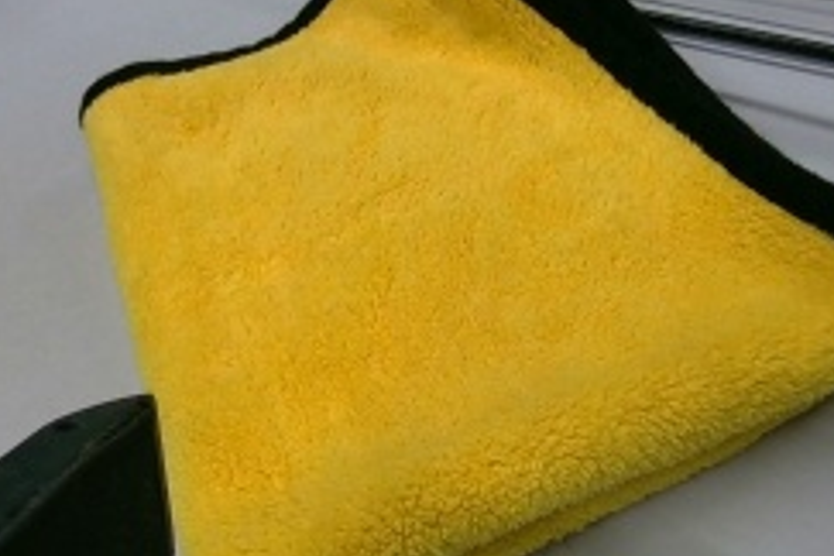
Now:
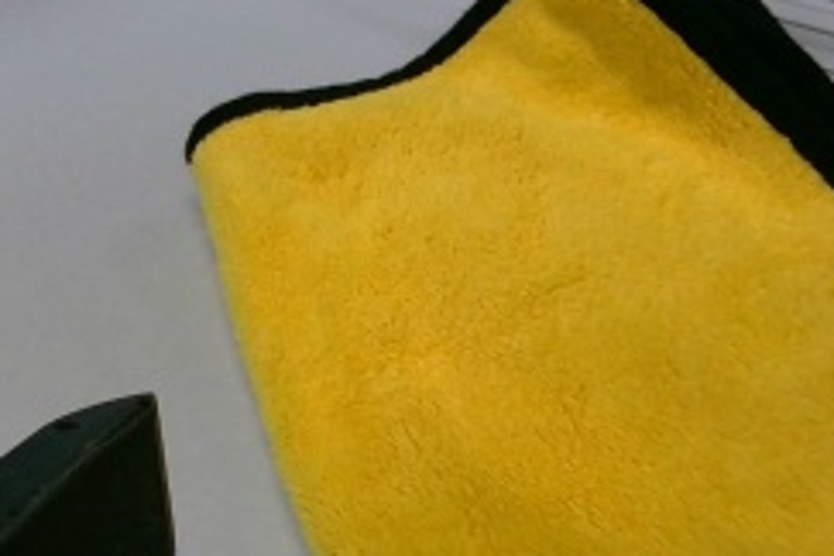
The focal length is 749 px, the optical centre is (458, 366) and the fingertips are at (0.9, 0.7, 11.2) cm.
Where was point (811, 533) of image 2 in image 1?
[558, 355]
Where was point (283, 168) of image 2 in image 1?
[161, 123]
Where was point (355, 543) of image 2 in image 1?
[184, 407]
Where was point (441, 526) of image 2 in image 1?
[257, 387]
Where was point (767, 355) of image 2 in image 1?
[549, 225]
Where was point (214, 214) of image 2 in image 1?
[98, 166]
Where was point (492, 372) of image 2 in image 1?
[317, 266]
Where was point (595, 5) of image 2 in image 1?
out of view
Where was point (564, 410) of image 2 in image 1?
[373, 287]
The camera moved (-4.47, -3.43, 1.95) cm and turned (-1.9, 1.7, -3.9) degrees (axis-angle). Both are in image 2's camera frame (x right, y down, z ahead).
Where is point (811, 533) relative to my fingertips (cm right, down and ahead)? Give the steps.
Match in image 1: (558, 355)
Lens distortion: small
Without the rotation = (558, 355) rotated by (1.9, -1.7, 3.9) degrees = (537, 336)
Shift in x = 537 - 811 = -274 px
Pixels from centre = 537 - 458 = 79 px
Depth = (focal length * move right - pixels from centre * move ahead) / shift = (749 * (-4.47) - 79 * 1.95) / (-274) = (-3348.03 - 154.05) / (-274) = -3502.08 / (-274) = 12.8 cm
Right of the camera = (x - centre x) * depth / focal length = (811 - 458) * 12.8 / 749 = 6.0 cm
Down from the camera = (y - centre y) * depth / focal length = (533 - 366) * 12.8 / 749 = 2.9 cm
From the fingertips = (right, down, depth) - fingertips = (6.0, 2.9, 12.8) - (0.9, 0.7, 11.2) = (5.1, 2.2, 1.6) cm
Between the fingers? no
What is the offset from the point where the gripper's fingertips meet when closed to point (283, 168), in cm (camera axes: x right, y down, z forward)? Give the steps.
Match in image 1: (161, 123)
Lens distortion: small
Without the rotation = (161, 123) rotated by (1.9, -1.7, 3.9) degrees = (150, 71)
Shift in x = 150 - 283 = -133 px
Pixels from centre = 150 - 458 = -308 px
Depth = (focal length * move right - pixels from centre * move ahead) / shift = (749 * (-4.47) - (-308) * 1.95) / (-133) = (-3348.03 - (-600.6)) / (-133) = -2747.43 / (-133) = 20.7 cm
Right of the camera = (x - centre x) * depth / focal length = (283 - 458) * 20.7 / 749 = -4.8 cm
Down from the camera = (y - centre y) * depth / focal length = (168 - 366) * 20.7 / 749 = -5.5 cm
From the fingertips = (right, down, depth) - fingertips = (-4.8, -5.5, 20.7) - (0.9, 0.7, 11.2) = (-5.7, -6.2, 9.5) cm
Between the fingers? no
